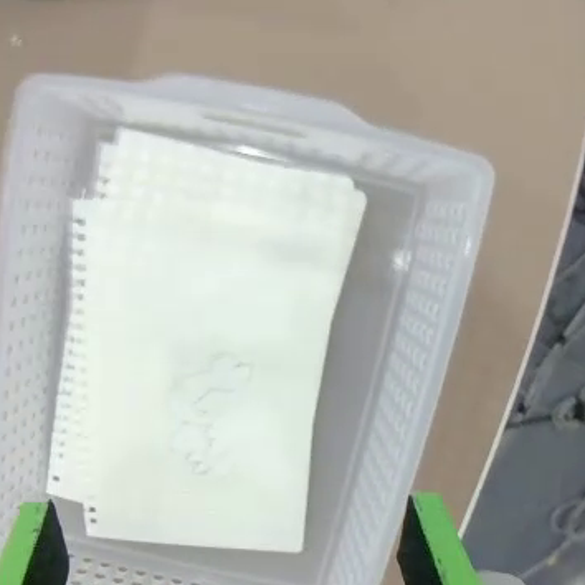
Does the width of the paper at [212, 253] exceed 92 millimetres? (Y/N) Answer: Y
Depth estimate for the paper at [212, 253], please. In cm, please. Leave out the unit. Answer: 32.2
